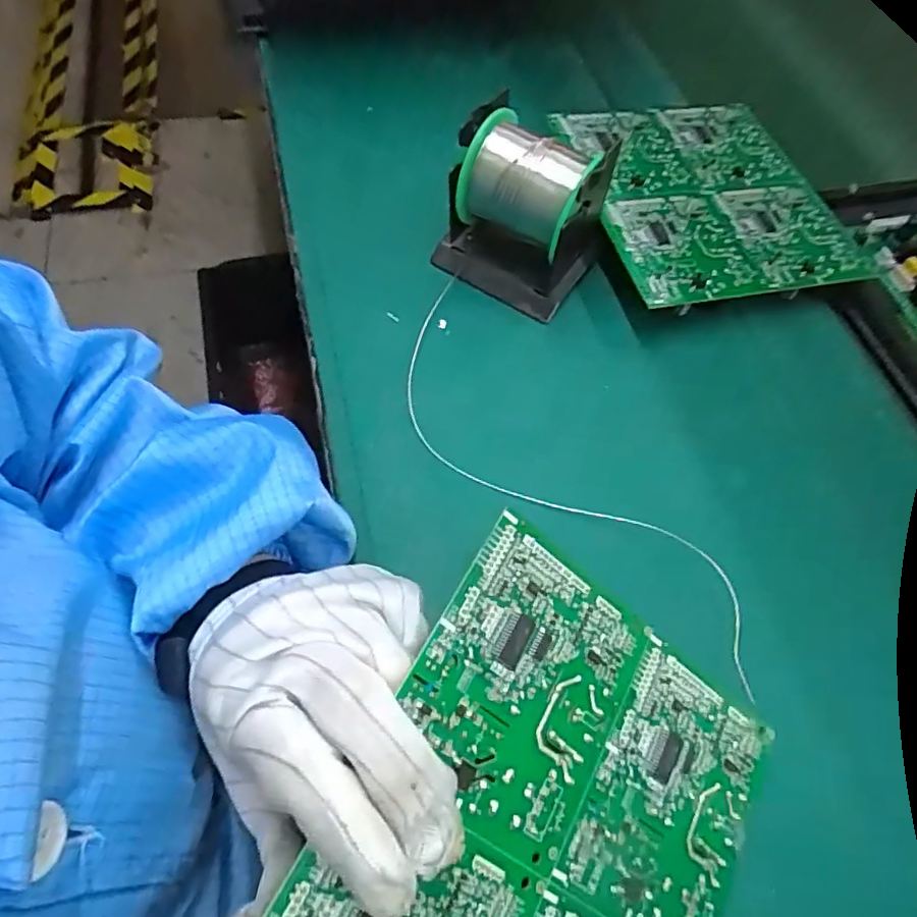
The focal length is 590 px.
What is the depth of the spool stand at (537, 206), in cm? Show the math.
Edges: (617, 142), (536, 320)
Physical span ≈ 12.3 cm
Span in the image = √((617 - 536)² + (320 - 142)²) = 196 px
Depth = focal length · physical span / span in the image = 590 · 12.3 / 196 = 37.0 cm
